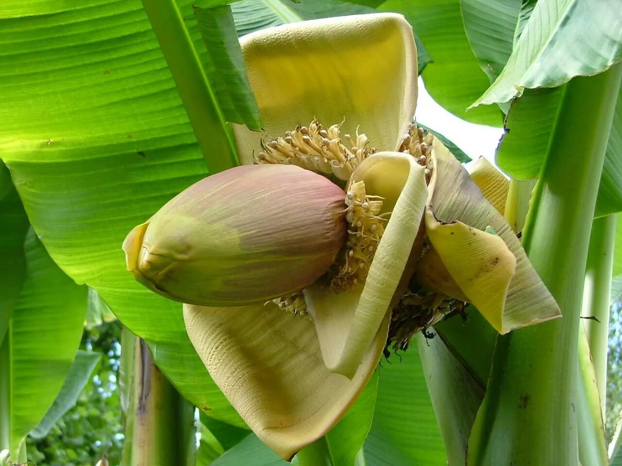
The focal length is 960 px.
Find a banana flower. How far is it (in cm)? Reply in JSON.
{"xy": [369, 241], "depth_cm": 83.1}
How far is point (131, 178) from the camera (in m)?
1.09
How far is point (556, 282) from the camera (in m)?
0.93
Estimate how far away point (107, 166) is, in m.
1.09
